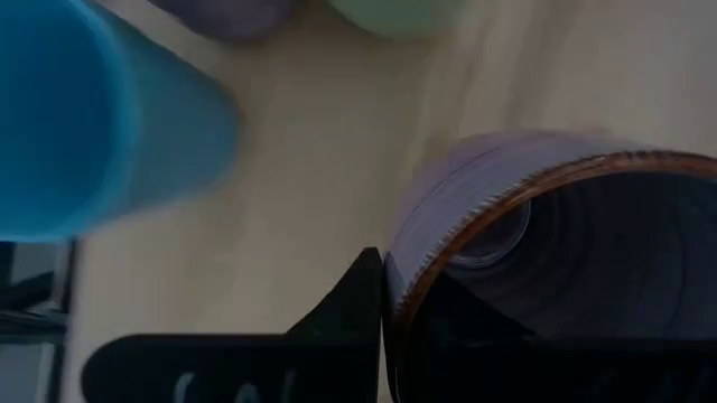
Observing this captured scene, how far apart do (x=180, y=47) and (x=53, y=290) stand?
0.644 ft

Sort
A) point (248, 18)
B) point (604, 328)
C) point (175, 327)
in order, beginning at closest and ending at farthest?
point (604, 328) < point (248, 18) < point (175, 327)

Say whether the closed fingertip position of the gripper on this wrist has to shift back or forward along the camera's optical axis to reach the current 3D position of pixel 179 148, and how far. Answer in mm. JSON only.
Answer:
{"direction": "forward", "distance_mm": 33}

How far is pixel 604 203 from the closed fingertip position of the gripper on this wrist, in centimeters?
7.7

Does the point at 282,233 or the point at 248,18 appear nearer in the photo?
the point at 248,18

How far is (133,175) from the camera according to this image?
4.63 inches

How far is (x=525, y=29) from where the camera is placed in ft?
0.729

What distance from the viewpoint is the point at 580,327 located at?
0.122 meters

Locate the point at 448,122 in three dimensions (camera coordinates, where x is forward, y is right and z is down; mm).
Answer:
(210, 51, -48)

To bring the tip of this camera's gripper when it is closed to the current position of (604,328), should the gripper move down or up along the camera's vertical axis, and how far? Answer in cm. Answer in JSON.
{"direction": "down", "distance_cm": 2.1}

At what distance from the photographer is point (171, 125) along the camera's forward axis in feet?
0.436

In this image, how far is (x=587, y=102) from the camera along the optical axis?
0.224 m

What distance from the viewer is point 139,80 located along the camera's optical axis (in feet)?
0.358

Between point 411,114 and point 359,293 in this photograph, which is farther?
point 411,114

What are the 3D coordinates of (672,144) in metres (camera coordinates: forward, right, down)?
(0.222, 0.193, -0.037)

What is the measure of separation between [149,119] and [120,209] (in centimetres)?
3.4

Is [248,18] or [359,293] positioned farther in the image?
[248,18]

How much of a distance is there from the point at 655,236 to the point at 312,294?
6.39 inches

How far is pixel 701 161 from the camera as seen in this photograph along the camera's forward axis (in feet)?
0.225

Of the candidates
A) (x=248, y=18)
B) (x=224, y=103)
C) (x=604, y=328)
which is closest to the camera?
(x=604, y=328)

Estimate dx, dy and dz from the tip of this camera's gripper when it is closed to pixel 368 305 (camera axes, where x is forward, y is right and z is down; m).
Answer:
(-0.039, -0.009, 0.000)

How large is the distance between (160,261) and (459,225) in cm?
20.6

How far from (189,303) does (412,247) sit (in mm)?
186

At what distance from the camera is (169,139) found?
0.133 m

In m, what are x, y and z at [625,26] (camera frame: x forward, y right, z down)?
(0.216, 0.160, -0.108)

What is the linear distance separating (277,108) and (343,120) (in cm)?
3.7

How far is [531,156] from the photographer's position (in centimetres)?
8.1
